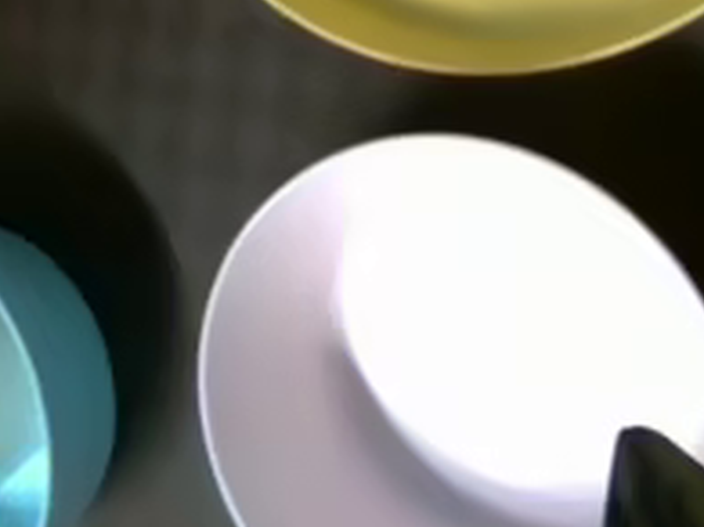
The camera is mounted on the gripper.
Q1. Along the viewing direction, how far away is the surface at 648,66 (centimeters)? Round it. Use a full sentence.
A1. Measured from the camera, the surface at 648,66 is 27 cm away.

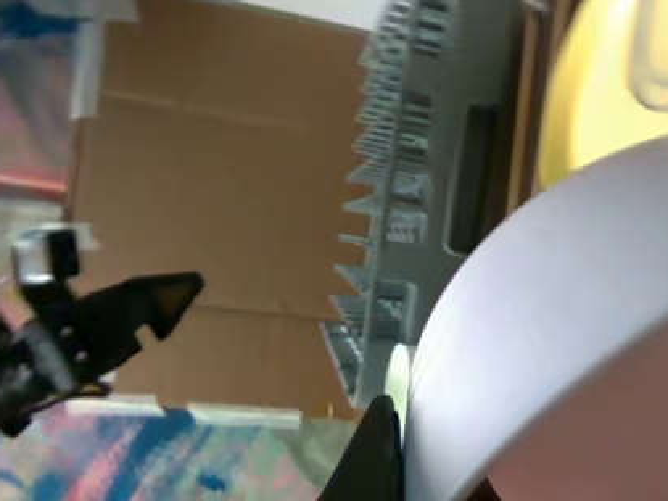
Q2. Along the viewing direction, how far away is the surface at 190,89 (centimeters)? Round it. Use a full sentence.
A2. Measured from the camera, the surface at 190,89 is 104 cm away.

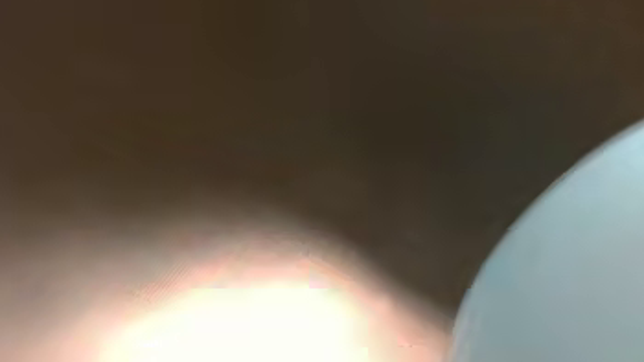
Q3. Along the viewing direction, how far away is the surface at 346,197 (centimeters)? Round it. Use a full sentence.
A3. Measured from the camera, the surface at 346,197 is 11 cm away.

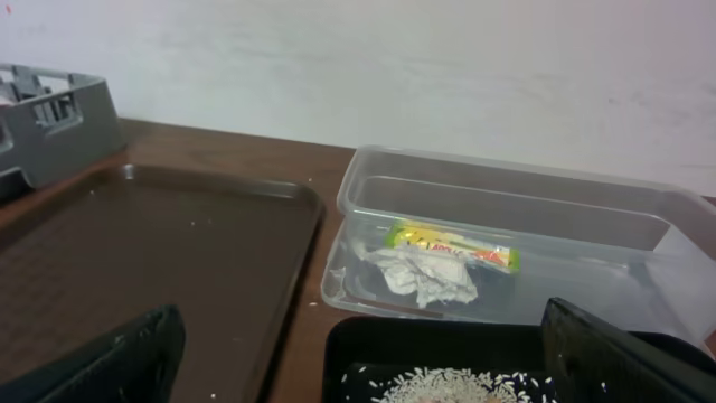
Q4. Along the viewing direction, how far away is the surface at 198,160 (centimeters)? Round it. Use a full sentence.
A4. Measured from the camera, the surface at 198,160 is 54 cm away.

